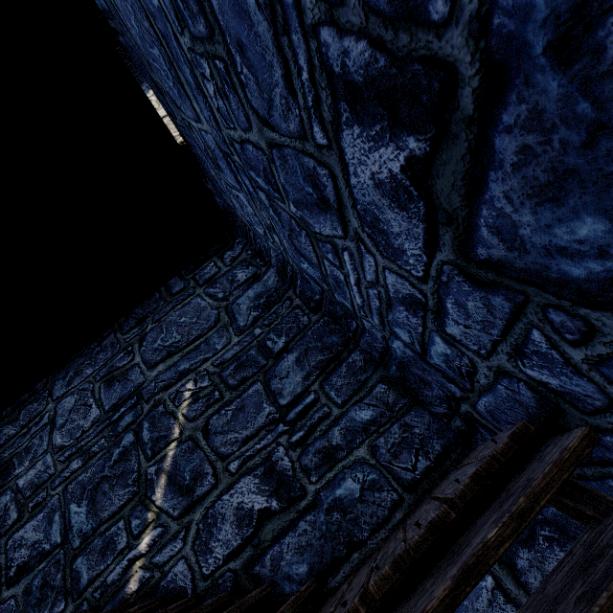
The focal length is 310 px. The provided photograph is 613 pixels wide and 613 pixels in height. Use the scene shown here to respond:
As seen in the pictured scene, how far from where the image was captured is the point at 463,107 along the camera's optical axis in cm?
87

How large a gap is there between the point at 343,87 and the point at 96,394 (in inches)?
201

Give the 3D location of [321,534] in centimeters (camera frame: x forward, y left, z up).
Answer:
(293, -14, -218)

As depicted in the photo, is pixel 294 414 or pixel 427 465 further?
pixel 294 414

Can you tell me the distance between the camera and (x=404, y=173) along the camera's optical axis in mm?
1235

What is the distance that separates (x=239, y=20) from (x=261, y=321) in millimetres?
3343

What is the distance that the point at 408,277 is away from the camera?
180 cm

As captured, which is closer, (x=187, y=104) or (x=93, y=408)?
(x=187, y=104)

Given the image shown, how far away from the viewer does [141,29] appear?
251 cm

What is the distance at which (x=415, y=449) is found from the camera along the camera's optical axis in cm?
307

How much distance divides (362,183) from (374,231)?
31cm

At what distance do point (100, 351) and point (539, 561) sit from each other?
587cm

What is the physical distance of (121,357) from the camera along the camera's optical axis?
4727mm

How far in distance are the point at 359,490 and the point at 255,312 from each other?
2.58m

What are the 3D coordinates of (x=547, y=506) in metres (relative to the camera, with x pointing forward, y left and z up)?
(2.43, -1.91, -1.58)

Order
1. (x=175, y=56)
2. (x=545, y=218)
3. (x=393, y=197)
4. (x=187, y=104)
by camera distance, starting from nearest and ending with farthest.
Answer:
(x=545, y=218), (x=393, y=197), (x=175, y=56), (x=187, y=104)

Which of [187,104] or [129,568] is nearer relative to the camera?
[187,104]

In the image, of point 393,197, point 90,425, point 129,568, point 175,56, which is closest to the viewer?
point 393,197

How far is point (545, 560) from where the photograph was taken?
2.44m

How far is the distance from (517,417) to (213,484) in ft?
10.1

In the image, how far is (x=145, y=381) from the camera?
4.38 metres

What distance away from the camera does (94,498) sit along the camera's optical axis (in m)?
3.72

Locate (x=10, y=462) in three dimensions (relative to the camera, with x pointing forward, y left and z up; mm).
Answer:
(4312, 4171, -2190)
